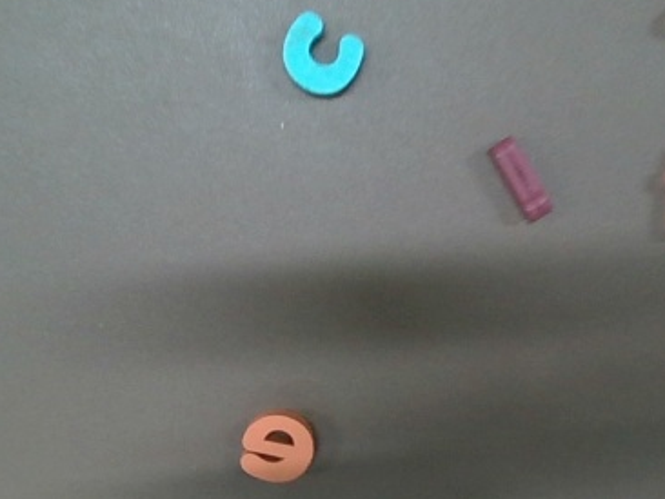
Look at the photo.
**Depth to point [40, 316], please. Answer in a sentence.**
Looking through the camera, point [40, 316] is about 0.242 m away.

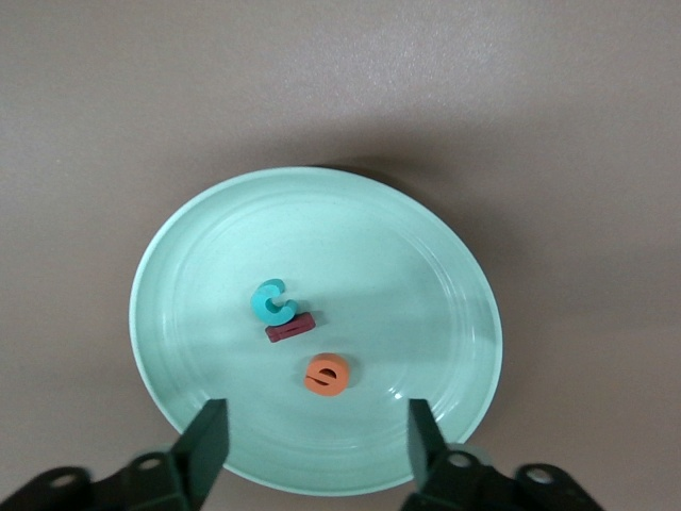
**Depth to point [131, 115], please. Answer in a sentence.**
Looking through the camera, point [131, 115] is about 0.209 m away.

